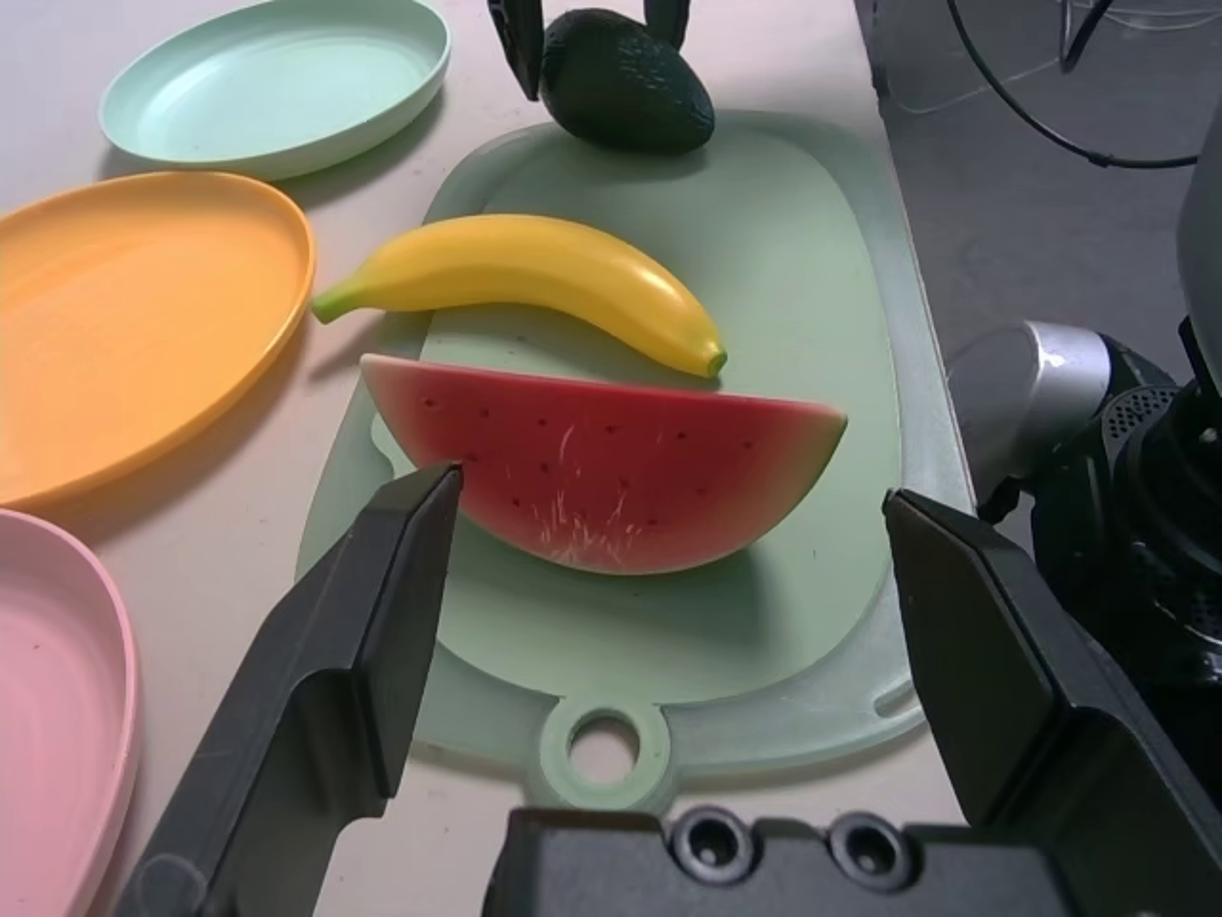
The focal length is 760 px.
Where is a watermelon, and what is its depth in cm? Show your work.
Pixel: (596, 476)
Opposite edges: (405, 454), (800, 498)
Apparent size = sqrt((800 - 405)^2 + (498 - 454)^2) = 397 px
True size ≈ 11.1 cm
Distance = focal length * true size / apparent size = 760 * 11.1 / 397 = 21.2 cm
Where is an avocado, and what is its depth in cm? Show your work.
Pixel: (617, 86)
Opposite edges: (541, 73), (702, 89)
Apparent size = sqrt((702 - 541)^2 + (89 - 73)^2) = 162 px
True size ≈ 7.8 cm
Distance = focal length * true size / apparent size = 760 * 7.8 / 162 = 36.6 cm
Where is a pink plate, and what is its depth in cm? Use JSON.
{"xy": [69, 679], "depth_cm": 22.5}
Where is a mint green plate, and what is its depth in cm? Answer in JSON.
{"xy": [287, 86], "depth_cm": 45.4}
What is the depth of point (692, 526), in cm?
19.9
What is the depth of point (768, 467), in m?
0.185
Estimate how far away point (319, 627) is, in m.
0.083
